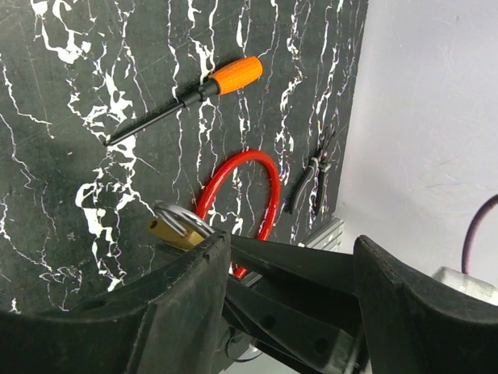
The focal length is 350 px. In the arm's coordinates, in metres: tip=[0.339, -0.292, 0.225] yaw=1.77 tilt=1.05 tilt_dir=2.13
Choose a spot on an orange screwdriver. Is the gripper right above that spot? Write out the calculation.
Orange screwdriver: at (240, 72)
Spot straight below the gripper: (38, 138)
Gap right in the image: about 0.192 m
Gap up in the image: about 0.010 m
Image right, in the arm's axes = (cos(yaw), sin(yaw)) = (cos(1.77), sin(1.77)) = (-0.198, 0.980)
Image up, in the arm's axes = (-sin(yaw), cos(yaw)) = (-0.980, -0.198)
Move = gap right * image right + gap up * image up = 0.192 * (-0.198, 0.980) + 0.010 * (-0.980, -0.198) = (-0.048, 0.186) m
Goal = tip + move = (0.339, -0.292) + (-0.048, 0.186) = (0.291, -0.106) m
Length of the move = sqrt((-0.048)^2 + 0.186^2) = 0.192 m
Lined up (within 0.02 m)? 0.192 >= 0.02, so no
